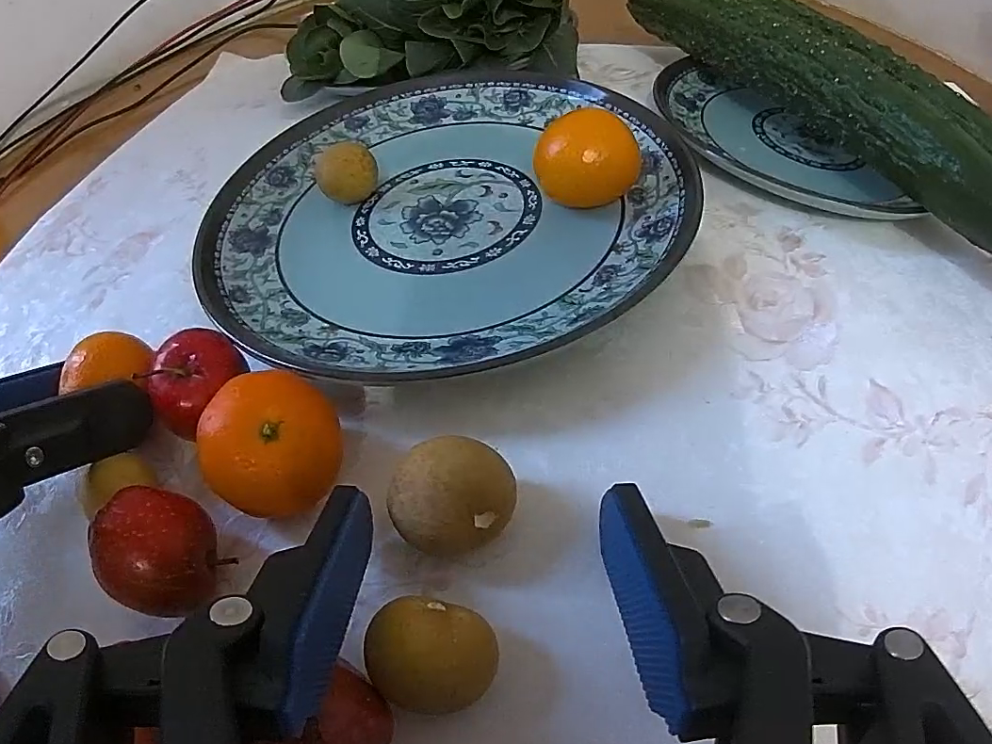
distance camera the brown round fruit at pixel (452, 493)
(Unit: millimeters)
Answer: 113
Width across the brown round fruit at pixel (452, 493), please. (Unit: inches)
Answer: 1.0
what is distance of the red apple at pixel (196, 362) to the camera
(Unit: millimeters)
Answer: 136
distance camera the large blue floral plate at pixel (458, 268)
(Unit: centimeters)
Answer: 17.9
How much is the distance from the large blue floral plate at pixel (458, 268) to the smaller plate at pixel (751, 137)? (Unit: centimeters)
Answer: 14.4
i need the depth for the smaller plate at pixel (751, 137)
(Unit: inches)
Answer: 8.6
